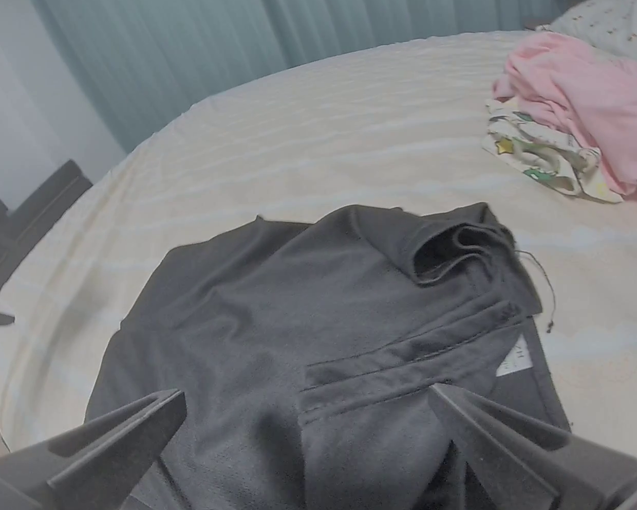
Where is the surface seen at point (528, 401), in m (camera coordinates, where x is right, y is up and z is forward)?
(0.109, -0.073, 0.105)

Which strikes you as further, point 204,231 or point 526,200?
point 204,231

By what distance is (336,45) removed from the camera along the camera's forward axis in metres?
1.173

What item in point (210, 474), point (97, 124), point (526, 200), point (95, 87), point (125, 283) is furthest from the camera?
point (97, 124)

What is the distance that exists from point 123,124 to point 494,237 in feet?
8.372

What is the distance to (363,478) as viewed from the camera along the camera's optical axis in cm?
9.1

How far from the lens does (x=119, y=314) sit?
0.778 feet

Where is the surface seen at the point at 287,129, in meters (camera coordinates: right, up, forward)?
(-0.051, 0.218, 0.438)

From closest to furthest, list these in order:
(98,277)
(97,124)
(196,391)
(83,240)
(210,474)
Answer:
(210,474) < (196,391) < (98,277) < (83,240) < (97,124)

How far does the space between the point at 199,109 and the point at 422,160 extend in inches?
43.86

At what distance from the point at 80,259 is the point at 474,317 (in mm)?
555

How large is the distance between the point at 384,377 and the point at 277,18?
163.2 cm

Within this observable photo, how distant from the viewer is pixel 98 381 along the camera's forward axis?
0.169m

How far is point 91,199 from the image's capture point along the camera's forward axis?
0.600 metres

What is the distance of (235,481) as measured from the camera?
0.102 meters

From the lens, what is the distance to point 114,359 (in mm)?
179

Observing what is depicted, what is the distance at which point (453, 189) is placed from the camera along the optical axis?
0.731 feet

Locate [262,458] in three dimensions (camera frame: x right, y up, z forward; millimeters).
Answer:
(-26, -99, 108)

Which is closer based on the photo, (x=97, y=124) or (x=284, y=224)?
(x=284, y=224)

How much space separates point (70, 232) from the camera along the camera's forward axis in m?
0.479

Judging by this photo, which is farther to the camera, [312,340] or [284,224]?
[284,224]

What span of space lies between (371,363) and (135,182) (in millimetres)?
669

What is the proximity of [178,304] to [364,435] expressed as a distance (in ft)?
0.567
